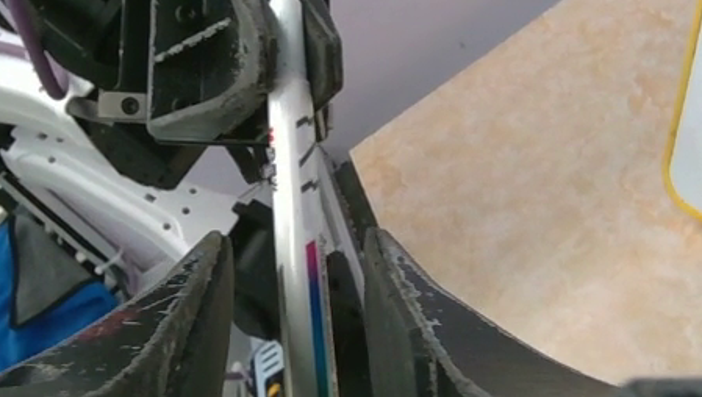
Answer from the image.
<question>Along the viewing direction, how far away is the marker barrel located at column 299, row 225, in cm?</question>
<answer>It's roughly 14.1 cm from the lens.</answer>
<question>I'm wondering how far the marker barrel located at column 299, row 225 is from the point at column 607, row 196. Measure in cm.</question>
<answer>Around 44.4 cm, point to point.</answer>
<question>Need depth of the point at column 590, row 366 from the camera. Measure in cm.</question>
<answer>Roughly 45.1 cm from the viewpoint.</answer>
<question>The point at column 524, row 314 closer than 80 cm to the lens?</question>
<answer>yes</answer>
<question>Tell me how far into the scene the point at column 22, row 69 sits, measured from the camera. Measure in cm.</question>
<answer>The point at column 22, row 69 sits about 44.1 cm away.</answer>
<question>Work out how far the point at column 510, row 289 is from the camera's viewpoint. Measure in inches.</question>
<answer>Roughly 20.8 in from the viewpoint.</answer>
